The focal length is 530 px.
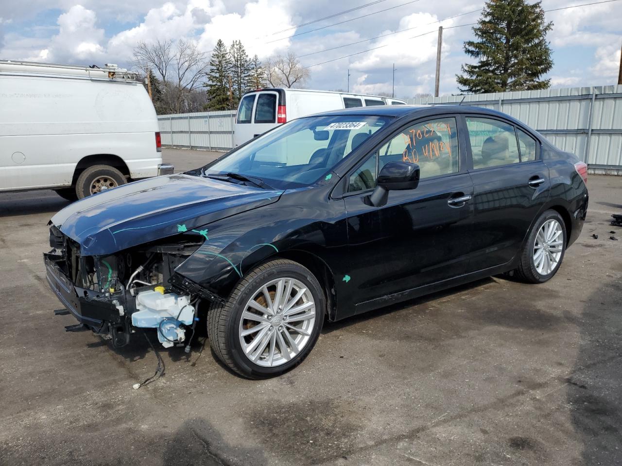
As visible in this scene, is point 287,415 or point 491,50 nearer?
point 287,415

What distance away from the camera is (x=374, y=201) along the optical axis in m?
3.69

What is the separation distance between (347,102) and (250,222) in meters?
10.9

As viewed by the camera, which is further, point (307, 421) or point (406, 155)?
point (406, 155)

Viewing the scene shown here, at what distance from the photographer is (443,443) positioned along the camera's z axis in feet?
8.81

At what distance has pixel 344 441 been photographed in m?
2.71

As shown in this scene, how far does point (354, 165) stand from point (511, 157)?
1849mm

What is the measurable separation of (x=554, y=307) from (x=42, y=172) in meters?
7.92

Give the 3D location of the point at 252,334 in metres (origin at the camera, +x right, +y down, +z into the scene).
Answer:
(-0.36, 0.64, 3.33)

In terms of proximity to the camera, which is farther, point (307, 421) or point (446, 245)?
point (446, 245)

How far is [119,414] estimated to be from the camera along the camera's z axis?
9.80 feet

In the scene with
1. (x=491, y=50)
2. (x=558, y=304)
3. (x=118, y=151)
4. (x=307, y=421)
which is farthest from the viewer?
(x=491, y=50)

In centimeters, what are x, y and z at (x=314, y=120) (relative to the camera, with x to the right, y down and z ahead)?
(3, -97, 458)

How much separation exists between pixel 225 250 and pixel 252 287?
11.0 inches

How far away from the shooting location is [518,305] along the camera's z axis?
4.71 metres

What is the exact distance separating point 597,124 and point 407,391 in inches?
584

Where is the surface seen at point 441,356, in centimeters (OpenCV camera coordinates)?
(91, 86, 371)

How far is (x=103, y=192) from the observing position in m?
4.18

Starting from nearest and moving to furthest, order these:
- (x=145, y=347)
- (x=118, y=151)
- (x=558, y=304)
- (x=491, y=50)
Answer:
1. (x=145, y=347)
2. (x=558, y=304)
3. (x=118, y=151)
4. (x=491, y=50)

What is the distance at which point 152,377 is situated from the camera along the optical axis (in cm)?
340

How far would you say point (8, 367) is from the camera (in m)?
3.56

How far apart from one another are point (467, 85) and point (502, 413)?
38023mm

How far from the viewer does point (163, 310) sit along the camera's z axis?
10.2ft
